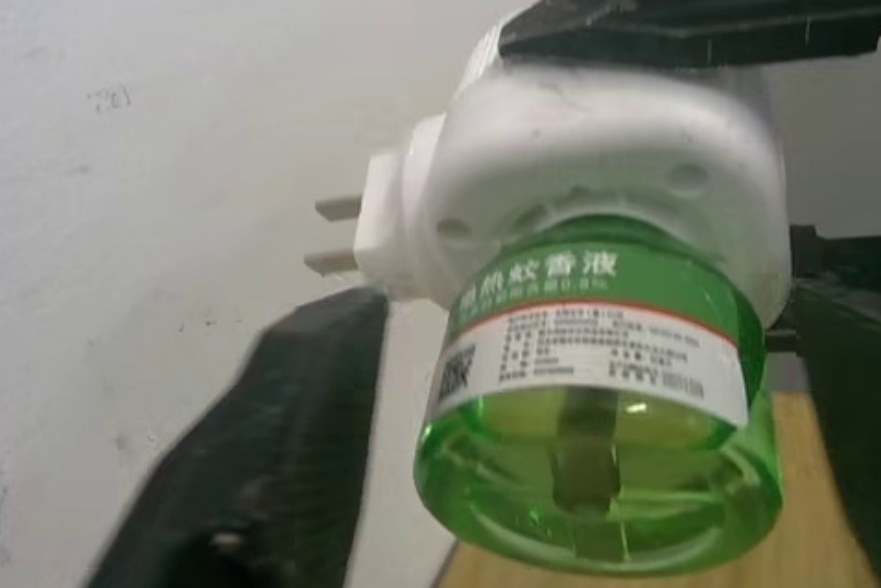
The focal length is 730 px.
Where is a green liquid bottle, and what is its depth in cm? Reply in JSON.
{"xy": [598, 437], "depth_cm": 7.4}
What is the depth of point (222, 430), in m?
0.064
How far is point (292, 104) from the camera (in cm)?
22.1
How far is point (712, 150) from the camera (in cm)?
8.8
